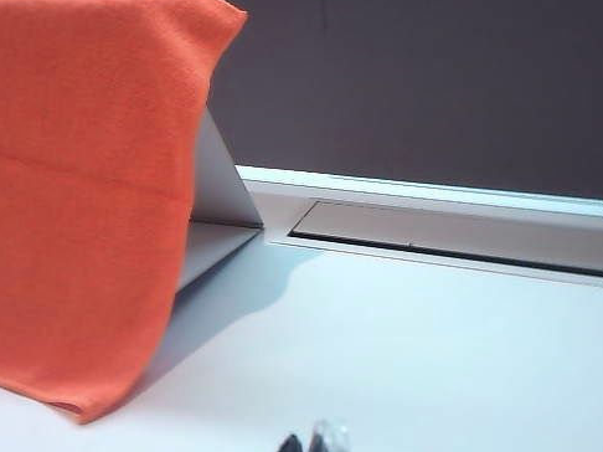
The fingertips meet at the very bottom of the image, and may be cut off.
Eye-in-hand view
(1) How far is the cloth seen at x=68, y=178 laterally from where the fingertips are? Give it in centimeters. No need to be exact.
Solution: left 18cm
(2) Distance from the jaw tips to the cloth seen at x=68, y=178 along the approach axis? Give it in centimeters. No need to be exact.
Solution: approx. 25cm
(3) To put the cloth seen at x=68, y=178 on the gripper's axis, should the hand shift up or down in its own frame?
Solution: down
